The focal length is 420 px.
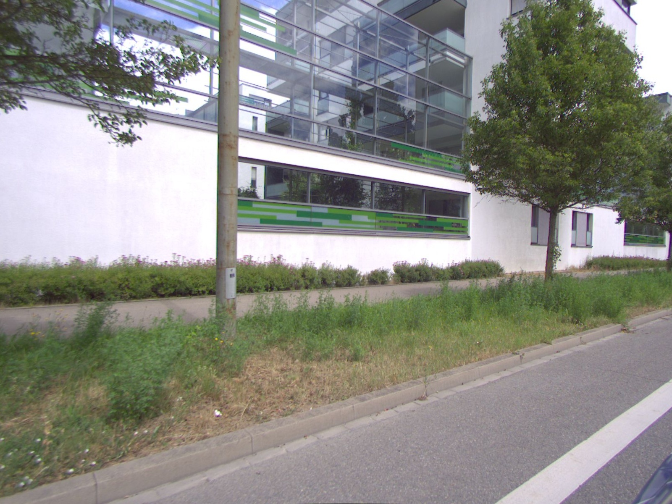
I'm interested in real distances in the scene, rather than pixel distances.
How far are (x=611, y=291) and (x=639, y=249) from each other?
32.5 meters

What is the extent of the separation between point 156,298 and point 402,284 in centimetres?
804

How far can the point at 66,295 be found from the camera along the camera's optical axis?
8.78 m

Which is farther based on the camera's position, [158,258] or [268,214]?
[268,214]

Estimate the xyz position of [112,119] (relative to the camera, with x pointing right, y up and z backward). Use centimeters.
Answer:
(-216, 123, -409)

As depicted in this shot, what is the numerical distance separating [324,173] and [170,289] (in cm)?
663

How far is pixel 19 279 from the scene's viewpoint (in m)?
8.36

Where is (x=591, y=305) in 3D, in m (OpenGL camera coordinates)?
(4.88, -0.98, -7.82)

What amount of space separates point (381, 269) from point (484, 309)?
594 cm

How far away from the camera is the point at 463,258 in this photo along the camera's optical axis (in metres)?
19.4

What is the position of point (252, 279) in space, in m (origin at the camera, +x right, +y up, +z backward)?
(-2.22, -0.72, -11.25)

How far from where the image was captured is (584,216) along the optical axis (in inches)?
1096

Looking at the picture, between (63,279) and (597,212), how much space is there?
104 ft

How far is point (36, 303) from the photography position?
8.46m

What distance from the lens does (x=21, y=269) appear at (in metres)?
8.67

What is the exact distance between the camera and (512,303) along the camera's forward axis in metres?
8.16

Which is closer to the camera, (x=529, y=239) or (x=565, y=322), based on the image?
(x=565, y=322)

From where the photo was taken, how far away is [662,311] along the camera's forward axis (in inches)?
378

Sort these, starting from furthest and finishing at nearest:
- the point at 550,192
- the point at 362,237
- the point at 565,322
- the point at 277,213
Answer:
the point at 362,237 > the point at 277,213 > the point at 550,192 > the point at 565,322

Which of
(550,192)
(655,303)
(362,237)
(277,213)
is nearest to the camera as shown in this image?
(550,192)

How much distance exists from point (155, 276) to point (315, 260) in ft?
18.7

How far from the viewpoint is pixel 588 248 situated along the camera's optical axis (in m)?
28.4

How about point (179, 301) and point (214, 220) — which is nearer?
point (179, 301)
